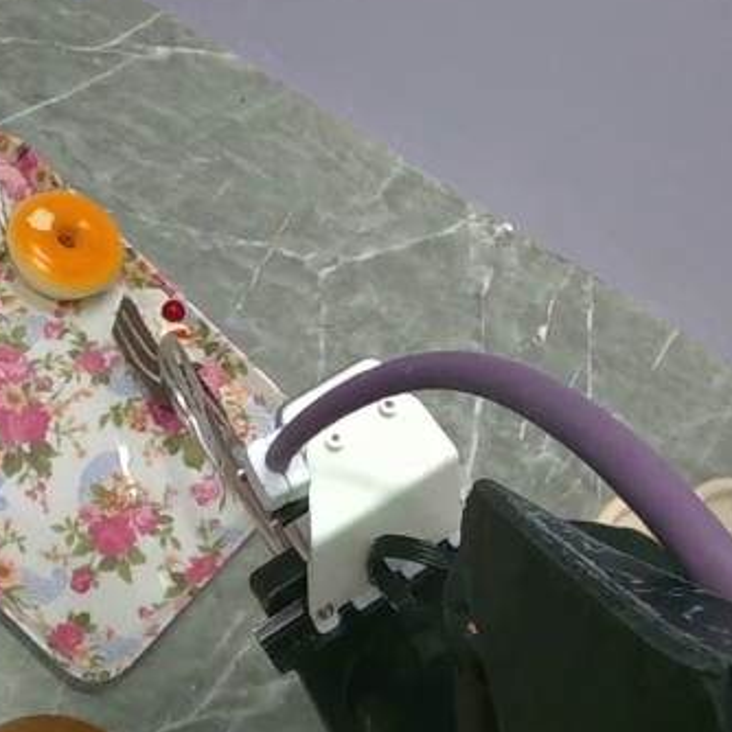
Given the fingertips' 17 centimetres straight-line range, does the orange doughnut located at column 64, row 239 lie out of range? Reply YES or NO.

YES

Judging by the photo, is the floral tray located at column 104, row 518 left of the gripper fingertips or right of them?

left

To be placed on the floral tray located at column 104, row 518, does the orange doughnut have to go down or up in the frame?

down

